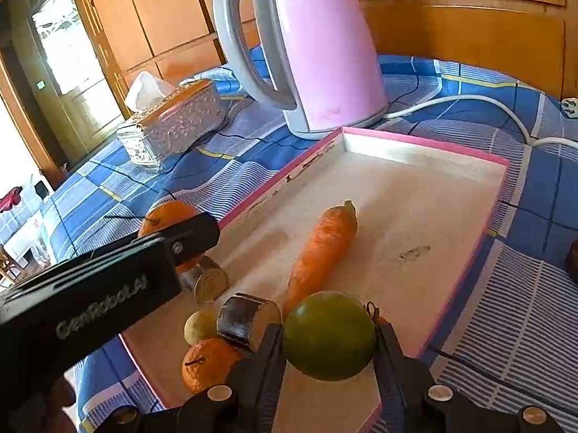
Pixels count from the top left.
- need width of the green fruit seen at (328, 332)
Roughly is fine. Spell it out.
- thirty-two millimetres
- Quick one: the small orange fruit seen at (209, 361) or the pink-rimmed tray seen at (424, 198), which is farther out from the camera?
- the pink-rimmed tray
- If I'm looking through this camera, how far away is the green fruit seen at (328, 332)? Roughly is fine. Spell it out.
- one hundred four millimetres
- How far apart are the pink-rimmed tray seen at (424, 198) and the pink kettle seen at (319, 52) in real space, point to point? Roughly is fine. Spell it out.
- two hundred one millimetres
